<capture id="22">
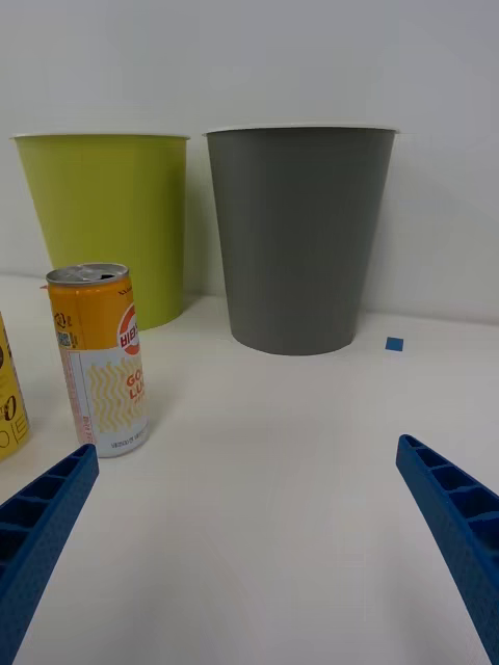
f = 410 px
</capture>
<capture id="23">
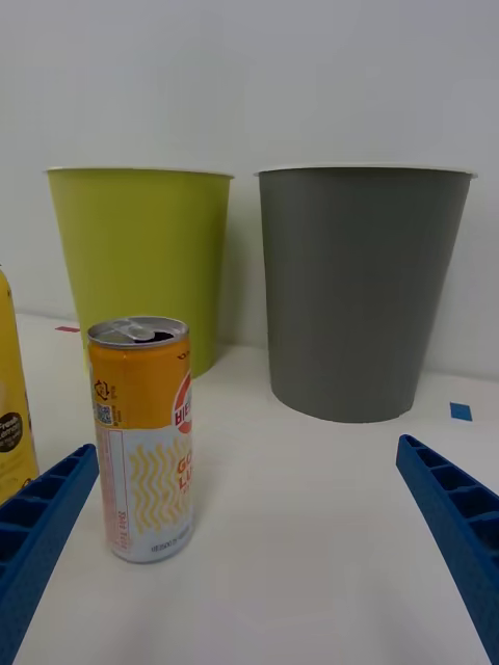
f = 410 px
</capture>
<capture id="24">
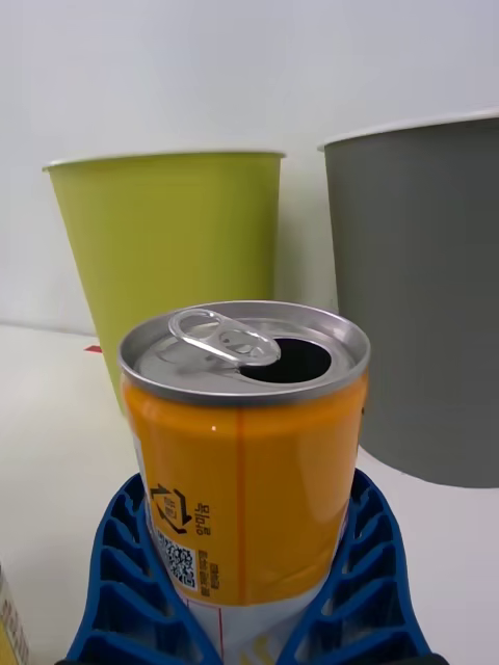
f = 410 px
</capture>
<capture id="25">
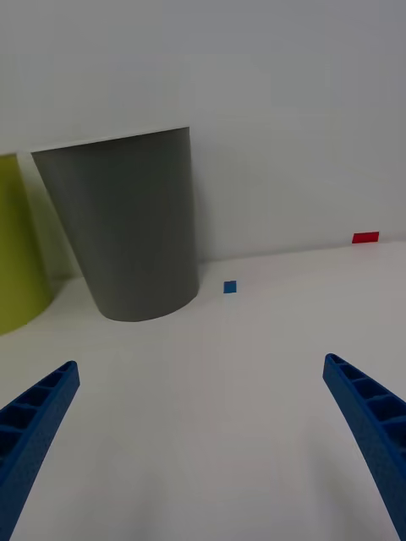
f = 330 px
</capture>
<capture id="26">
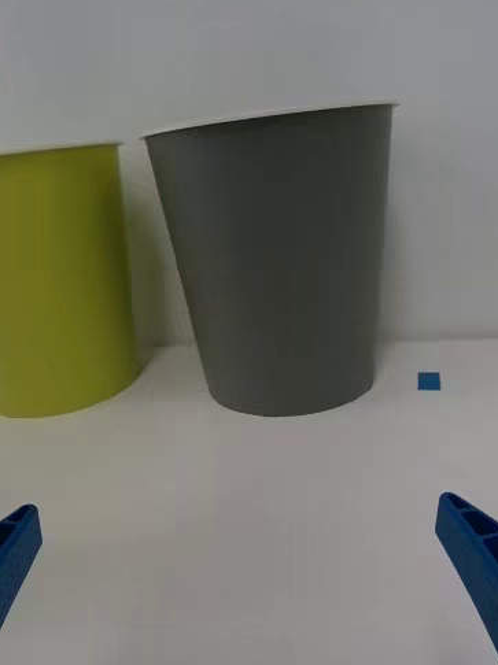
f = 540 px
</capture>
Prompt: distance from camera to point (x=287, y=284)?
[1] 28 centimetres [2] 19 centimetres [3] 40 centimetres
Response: [3] 40 centimetres

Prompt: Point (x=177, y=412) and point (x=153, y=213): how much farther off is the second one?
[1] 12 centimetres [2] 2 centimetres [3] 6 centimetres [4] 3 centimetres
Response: [1] 12 centimetres

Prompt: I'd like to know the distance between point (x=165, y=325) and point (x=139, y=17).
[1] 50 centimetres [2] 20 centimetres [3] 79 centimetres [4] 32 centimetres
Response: [4] 32 centimetres

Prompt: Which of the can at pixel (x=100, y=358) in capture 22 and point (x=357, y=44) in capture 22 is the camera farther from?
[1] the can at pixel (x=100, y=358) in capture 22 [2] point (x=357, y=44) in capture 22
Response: [2] point (x=357, y=44) in capture 22

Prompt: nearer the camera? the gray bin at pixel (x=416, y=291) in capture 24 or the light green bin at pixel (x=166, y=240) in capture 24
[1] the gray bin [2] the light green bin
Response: [1] the gray bin

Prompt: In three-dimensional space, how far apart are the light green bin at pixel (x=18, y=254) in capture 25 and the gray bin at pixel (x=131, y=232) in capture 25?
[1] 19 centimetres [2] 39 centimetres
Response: [1] 19 centimetres

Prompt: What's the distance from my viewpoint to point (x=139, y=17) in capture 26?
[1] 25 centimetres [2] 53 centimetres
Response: [2] 53 centimetres

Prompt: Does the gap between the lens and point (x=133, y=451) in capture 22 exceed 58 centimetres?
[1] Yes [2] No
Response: [2] No

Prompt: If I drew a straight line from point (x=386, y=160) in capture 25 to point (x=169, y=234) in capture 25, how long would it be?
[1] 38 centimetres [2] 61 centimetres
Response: [1] 38 centimetres

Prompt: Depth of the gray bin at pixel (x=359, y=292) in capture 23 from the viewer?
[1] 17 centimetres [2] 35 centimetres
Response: [2] 35 centimetres

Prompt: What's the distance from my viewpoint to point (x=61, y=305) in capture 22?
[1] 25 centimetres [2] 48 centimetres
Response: [1] 25 centimetres

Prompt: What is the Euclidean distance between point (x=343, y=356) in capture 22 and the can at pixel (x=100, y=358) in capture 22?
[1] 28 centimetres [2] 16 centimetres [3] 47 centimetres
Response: [1] 28 centimetres

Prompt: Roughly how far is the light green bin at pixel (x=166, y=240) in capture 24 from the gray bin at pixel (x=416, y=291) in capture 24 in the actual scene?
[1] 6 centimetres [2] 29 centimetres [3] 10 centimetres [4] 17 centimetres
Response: [4] 17 centimetres

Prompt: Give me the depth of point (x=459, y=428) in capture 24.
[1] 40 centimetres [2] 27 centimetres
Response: [2] 27 centimetres

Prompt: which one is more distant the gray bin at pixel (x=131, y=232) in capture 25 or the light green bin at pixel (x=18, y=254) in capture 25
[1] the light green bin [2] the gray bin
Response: [1] the light green bin

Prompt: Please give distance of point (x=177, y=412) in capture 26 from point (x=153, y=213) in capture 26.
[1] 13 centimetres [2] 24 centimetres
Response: [2] 24 centimetres

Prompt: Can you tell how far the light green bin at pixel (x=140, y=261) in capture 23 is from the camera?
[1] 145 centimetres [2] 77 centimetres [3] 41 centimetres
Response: [3] 41 centimetres

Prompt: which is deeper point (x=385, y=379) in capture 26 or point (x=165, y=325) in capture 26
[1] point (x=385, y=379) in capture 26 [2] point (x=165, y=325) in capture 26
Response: [2] point (x=165, y=325) in capture 26

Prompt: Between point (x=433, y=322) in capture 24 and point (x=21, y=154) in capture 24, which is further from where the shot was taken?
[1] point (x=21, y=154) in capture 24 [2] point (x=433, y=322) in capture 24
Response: [1] point (x=21, y=154) in capture 24

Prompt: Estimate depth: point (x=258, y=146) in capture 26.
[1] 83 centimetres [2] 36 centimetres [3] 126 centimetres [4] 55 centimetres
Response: [2] 36 centimetres

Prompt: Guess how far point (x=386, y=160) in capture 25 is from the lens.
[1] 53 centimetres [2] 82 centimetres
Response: [1] 53 centimetres

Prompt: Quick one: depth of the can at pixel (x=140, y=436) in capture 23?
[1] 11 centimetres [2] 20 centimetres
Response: [2] 20 centimetres

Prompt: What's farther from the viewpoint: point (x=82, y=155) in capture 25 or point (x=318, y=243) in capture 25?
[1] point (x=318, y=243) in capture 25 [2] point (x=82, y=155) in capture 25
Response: [1] point (x=318, y=243) in capture 25

